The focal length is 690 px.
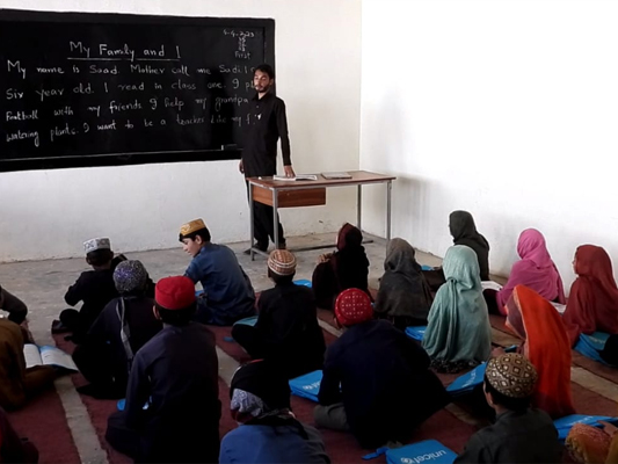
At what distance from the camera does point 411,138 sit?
6484mm

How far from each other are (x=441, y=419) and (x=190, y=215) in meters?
4.10

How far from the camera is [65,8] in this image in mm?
5888

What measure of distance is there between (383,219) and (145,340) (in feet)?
13.8

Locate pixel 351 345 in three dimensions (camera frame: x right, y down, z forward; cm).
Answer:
(17, 44, 272)

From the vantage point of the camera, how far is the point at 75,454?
2.78 m

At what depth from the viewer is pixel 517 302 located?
287cm

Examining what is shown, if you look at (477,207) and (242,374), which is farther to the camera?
(477,207)

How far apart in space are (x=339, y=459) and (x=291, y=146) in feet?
15.1

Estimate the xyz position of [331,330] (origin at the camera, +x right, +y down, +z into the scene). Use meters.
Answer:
(0.14, 0.61, 4.29)

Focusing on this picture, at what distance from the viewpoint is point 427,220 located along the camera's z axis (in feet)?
20.8

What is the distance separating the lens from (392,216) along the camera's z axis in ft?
22.5

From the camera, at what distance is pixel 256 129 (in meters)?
6.19

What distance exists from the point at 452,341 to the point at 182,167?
149 inches

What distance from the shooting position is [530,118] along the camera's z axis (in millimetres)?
5097

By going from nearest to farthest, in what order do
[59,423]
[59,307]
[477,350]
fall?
1. [59,423]
2. [477,350]
3. [59,307]

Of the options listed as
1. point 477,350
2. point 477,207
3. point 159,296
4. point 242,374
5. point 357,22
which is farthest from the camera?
point 357,22

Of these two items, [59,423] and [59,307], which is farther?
[59,307]

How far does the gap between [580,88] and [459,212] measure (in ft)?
3.76

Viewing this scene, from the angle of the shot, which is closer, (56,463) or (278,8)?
(56,463)

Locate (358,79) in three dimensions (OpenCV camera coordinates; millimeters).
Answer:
(517, -1584, 7185)

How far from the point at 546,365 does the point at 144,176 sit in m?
4.55

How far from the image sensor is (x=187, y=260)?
6090 millimetres
